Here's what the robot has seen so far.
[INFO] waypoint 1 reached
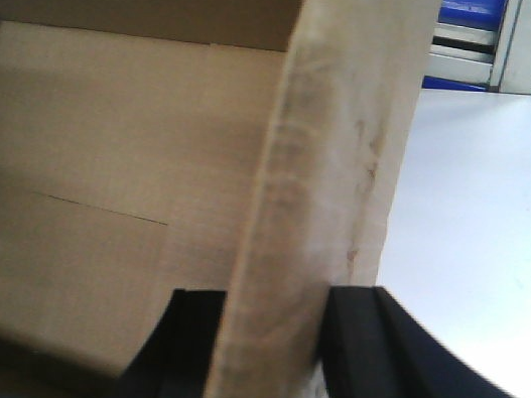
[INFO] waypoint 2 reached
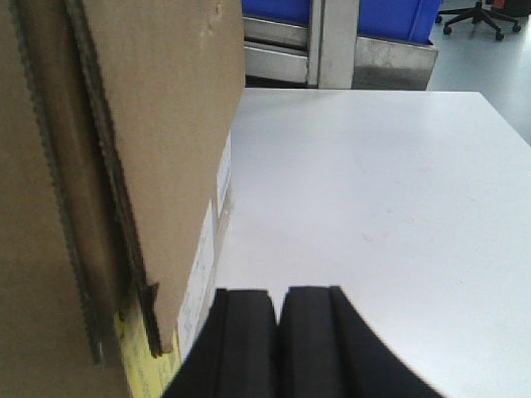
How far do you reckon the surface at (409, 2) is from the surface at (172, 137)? approximately 67.0 cm
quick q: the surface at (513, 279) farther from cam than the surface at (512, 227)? nope
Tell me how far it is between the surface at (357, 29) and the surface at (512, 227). approximately 38.3 cm
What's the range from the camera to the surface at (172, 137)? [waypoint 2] approximately 17.8 cm
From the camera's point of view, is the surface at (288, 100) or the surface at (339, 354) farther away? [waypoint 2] the surface at (288, 100)
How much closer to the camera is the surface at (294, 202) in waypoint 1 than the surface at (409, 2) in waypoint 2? 66.4 cm
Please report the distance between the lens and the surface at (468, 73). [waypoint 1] approximately 79.1 cm
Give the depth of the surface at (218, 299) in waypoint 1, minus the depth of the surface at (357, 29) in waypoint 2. -60.0 cm
